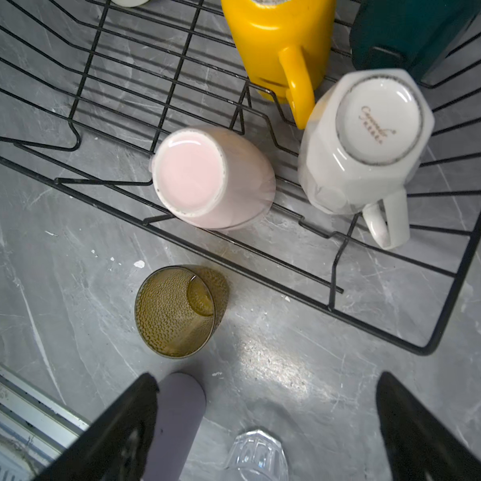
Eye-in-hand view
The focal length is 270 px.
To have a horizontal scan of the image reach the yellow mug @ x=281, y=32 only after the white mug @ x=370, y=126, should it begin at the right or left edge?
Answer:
Right
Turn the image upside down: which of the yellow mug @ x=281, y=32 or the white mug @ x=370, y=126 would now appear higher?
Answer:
The white mug
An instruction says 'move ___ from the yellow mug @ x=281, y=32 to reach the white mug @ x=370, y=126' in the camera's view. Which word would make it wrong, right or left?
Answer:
Left
